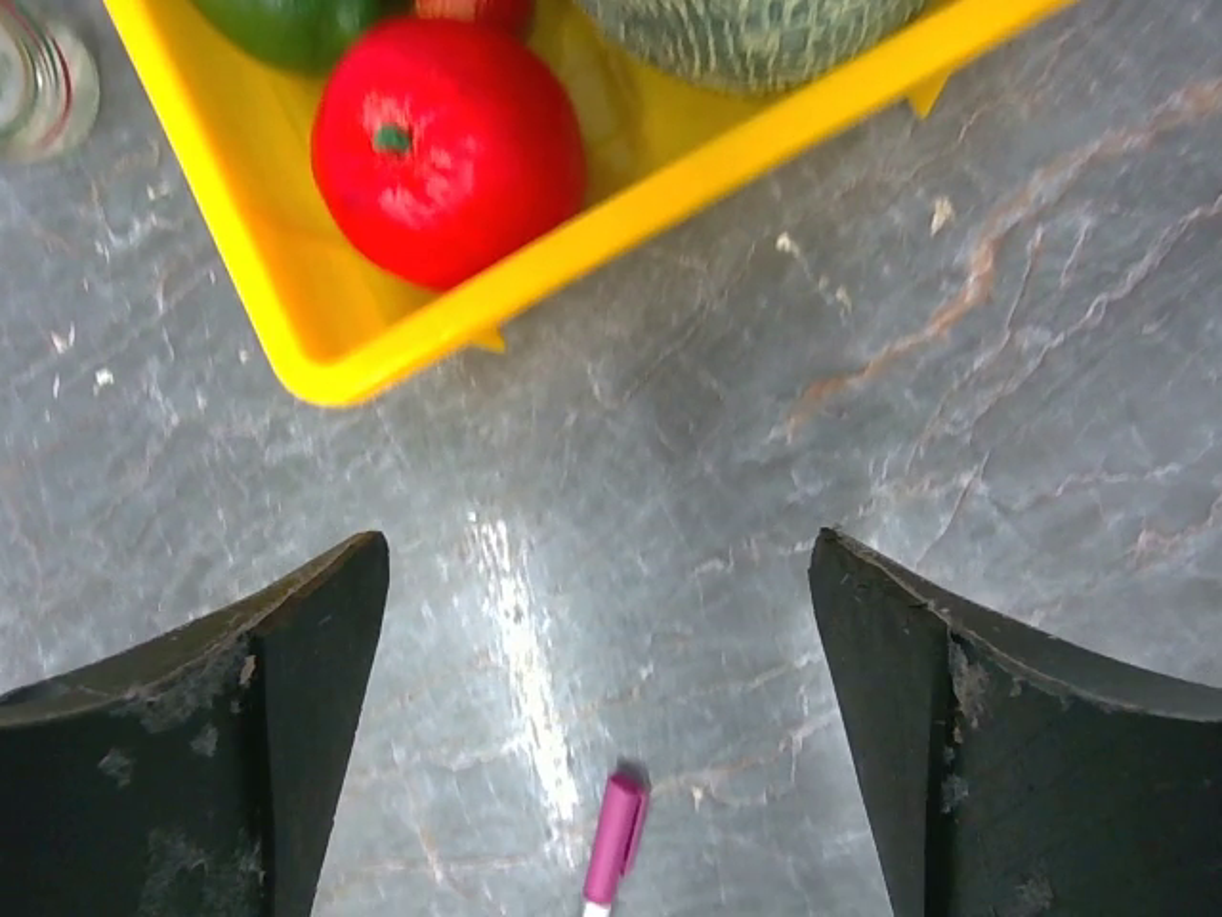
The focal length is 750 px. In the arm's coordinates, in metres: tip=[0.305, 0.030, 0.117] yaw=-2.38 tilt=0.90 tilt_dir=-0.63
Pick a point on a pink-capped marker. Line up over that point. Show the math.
Pink-capped marker: at (625, 801)
Where the gripper would land: (666, 512)
Error right in the image ~ -0.014 m
Error up in the image ~ -0.097 m
Image right, in the arm's axes = (cos(yaw), sin(yaw)) = (cos(-2.38), sin(-2.38)) = (-0.724, -0.690)
Image up, in the arm's axes = (-sin(yaw), cos(yaw)) = (0.690, -0.724)
Move = error right * image right + error up * image up = -0.014 * (-0.724, -0.690) + (-0.097) * (0.690, -0.724) = (-0.057, 0.080) m
Goal = tip + move = (0.305, 0.030) + (-0.057, 0.080) = (0.248, 0.110) m
Distance to move = sqrt((-0.057)**2 + 0.080**2) = 0.098 m
Lined up before the move (within 0.02 m)? 0.098 >= 0.02, so no
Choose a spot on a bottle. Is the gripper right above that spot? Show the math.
Bottle: at (48, 71)
Where the gripper would land: (666, 512)
Error right in the image ~ -0.216 m
Error up in the image ~ 0.159 m
Image right, in the arm's axes = (cos(yaw), sin(yaw)) = (cos(-2.38), sin(-2.38)) = (-0.724, -0.690)
Image up, in the arm's axes = (-sin(yaw), cos(yaw)) = (0.690, -0.724)
Move = error right * image right + error up * image up = -0.216 * (-0.724, -0.690) + 0.159 * (0.690, -0.724) = (0.266, 0.034) m
Goal = tip + move = (0.305, 0.030) + (0.266, 0.034) = (0.571, 0.064) m
Distance to move = sqrt(0.266**2 + 0.034**2) = 0.268 m
Lined up (within 0.02 m)? 0.268 >= 0.02, so no
